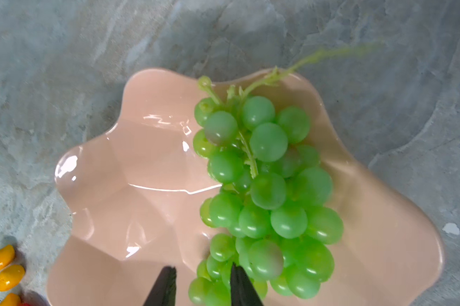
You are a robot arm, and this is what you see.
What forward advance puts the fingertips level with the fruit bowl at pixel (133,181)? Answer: roughly 0.117 metres
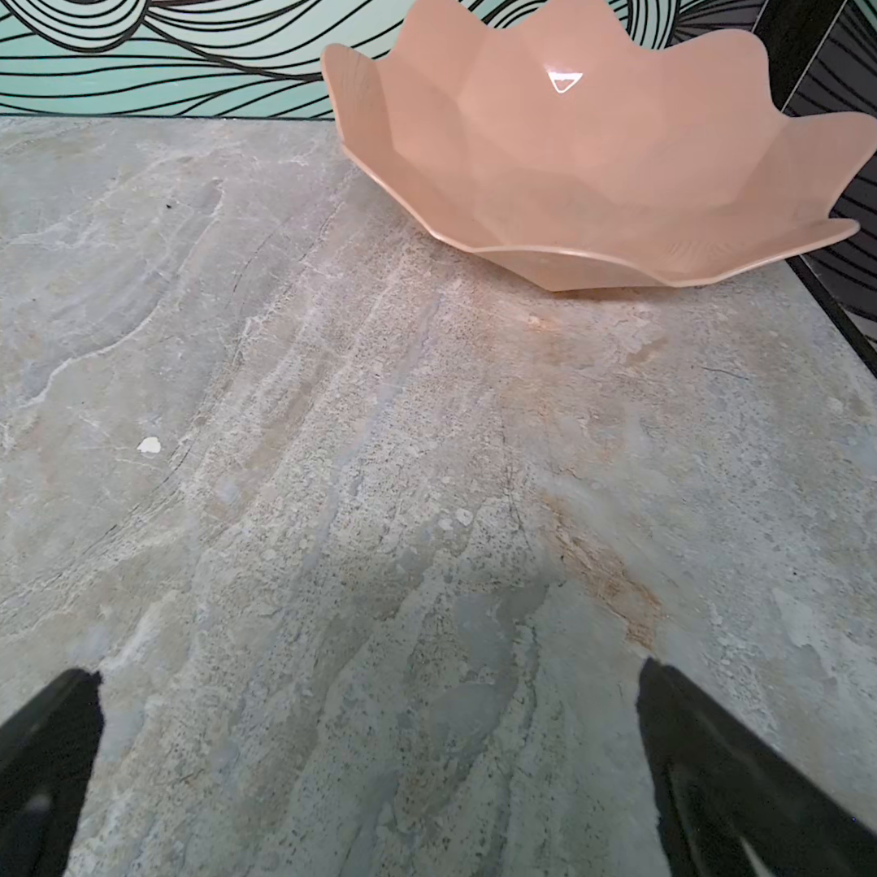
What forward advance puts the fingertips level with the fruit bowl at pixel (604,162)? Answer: roughly 0.299 metres
